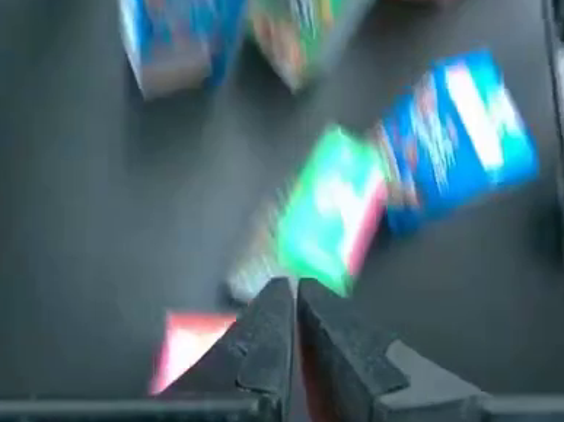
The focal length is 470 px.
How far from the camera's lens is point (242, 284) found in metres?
0.32

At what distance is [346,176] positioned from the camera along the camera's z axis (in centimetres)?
24.0

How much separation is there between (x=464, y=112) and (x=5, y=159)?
304mm

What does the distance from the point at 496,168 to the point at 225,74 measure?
22.2cm

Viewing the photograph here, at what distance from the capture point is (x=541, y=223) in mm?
434

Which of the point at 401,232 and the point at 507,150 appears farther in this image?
the point at 401,232

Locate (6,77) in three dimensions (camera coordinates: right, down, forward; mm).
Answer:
(-204, -99, 336)

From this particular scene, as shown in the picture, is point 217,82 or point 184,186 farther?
point 217,82

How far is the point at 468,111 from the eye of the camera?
28.7cm

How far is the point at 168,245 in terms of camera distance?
1.086 ft

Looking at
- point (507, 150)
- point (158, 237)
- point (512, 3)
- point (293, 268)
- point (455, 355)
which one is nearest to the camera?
point (293, 268)

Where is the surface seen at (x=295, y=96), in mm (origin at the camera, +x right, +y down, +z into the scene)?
(10, -97, 403)

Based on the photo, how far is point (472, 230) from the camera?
41.0cm

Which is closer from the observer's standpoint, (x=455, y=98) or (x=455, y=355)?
(x=455, y=98)

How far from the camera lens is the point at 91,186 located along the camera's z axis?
1.078 ft

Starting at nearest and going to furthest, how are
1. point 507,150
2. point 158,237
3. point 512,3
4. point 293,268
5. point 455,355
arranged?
point 293,268 → point 507,150 → point 158,237 → point 455,355 → point 512,3

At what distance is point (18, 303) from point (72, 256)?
0.144ft

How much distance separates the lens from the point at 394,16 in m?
0.47

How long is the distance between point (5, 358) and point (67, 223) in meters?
0.09

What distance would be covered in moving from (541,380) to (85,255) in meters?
0.36

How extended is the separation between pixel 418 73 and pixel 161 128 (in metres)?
0.25

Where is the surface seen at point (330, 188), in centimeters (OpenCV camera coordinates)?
(2.3, -1.1, 23.7)

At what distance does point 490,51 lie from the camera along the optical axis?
48.8 cm
